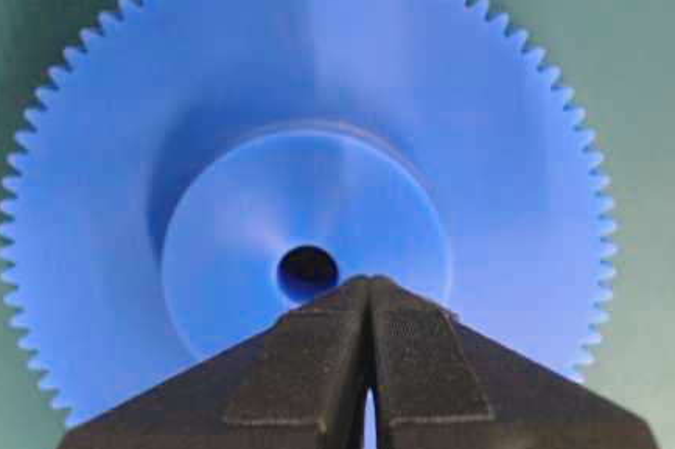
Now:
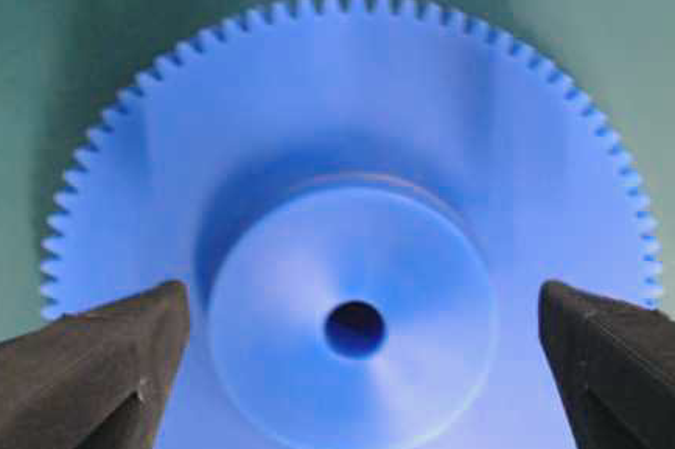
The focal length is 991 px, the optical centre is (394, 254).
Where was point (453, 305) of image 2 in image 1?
[405, 253]
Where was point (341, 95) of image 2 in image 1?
[295, 42]
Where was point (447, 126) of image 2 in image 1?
[401, 75]
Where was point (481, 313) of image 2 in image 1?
[434, 261]
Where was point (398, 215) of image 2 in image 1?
[350, 159]
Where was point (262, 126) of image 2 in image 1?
[217, 72]
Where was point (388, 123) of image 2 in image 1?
[342, 71]
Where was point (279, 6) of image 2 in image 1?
out of view
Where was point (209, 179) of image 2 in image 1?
[164, 125]
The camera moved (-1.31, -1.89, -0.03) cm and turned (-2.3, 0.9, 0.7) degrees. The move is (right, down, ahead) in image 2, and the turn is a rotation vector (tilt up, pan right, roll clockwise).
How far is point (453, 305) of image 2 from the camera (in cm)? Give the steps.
In image 1: (405, 253)
Lens distortion: small
Corrected for the turn = (405, 253) rotated by (2.3, -0.9, -0.7) degrees = (389, 213)
Parallax in y = 213 - 305 = -92 px
Pixels from centre = 213 - 254 = -41 px
Depth = (focal length × move down - pixels from centre × move ahead) / parallax = (991 × (-1.89) - (-41) × (-0.03)) / (-92) = (-1872.99 - 1.23) / (-92) = -1874.22 / (-92) = 20.4 cm
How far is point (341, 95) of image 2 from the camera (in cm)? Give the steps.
In image 1: (295, 42)
Lens distortion: small
Corrected for the turn = (295, 42) rotated by (2.3, -0.9, -0.7) degrees = (275, 1)
Parallax in y = 1 - 95 = -94 px
Pixels from centre = 1 - 254 = -253 px
Depth = (focal length × move down - pixels from centre × move ahead) / parallax = (991 × (-1.89) - (-253) × (-0.03)) / (-94) = (-1872.99 - 7.59) / (-94) = -1880.58 / (-94) = 20.0 cm
